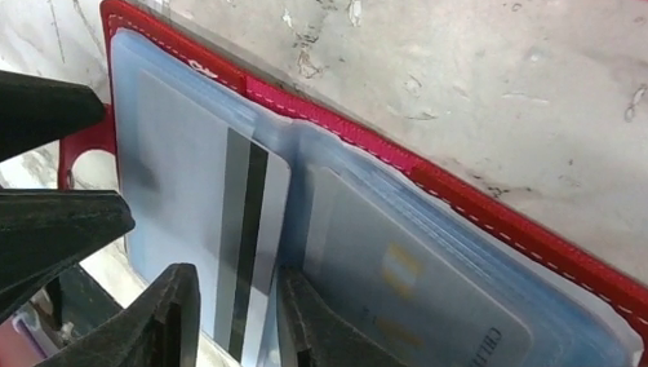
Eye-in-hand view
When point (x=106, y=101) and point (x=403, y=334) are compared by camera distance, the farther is point (x=106, y=101).
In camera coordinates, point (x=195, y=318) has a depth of 0.14 meters.
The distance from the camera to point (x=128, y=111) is 0.16 meters.
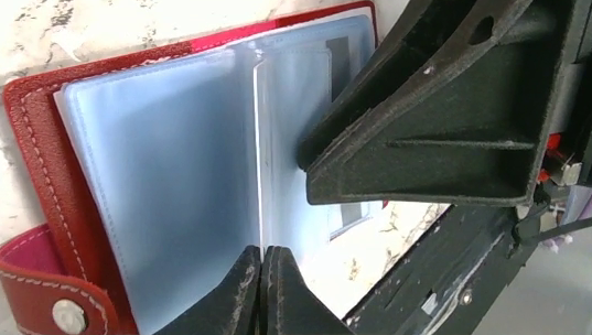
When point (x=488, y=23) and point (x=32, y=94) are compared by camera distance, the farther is point (x=488, y=23).
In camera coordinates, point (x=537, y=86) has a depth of 0.16 meters.
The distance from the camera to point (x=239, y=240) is 0.18 meters.
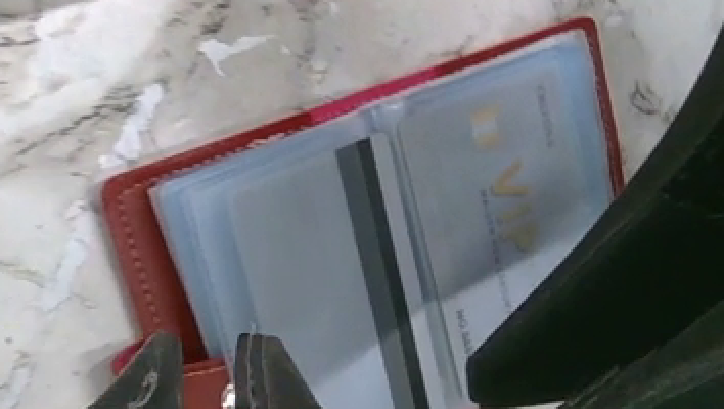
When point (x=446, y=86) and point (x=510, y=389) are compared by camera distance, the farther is point (x=446, y=86).
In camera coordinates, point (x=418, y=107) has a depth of 0.24 meters.
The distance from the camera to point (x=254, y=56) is 0.23 meters.
